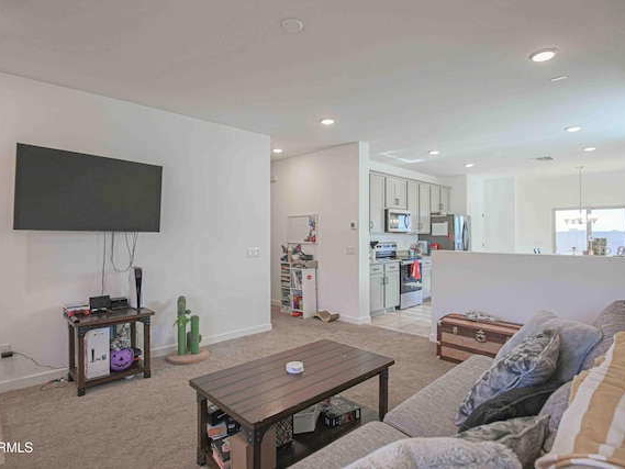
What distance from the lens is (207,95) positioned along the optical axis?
3383mm

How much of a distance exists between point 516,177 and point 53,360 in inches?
369

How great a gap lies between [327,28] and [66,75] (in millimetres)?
2272

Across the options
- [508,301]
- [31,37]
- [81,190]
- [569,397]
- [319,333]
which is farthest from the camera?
[319,333]

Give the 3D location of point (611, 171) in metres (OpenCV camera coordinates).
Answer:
(6.41, -1.35, 7.67)

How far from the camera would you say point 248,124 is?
169 inches

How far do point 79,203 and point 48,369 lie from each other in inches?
59.0

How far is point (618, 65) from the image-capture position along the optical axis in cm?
285

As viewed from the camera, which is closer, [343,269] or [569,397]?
[569,397]

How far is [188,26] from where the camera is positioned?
2.29 m

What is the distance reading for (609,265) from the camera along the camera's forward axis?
313 cm

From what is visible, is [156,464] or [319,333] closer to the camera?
[156,464]

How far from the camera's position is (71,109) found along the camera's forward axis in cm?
320

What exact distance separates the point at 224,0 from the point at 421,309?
5.64 m

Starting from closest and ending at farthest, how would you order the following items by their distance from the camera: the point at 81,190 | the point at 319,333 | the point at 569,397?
the point at 569,397
the point at 81,190
the point at 319,333

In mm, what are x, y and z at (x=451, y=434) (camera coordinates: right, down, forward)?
(598, 859, 1519)

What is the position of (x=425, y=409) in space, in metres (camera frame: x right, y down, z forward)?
(0.55, 0.85, 1.72)

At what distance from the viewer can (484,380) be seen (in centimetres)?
150

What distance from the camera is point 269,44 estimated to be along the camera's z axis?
2.51 metres

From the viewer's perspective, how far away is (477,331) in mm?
3473

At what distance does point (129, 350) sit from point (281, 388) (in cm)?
195

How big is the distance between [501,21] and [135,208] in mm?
3333
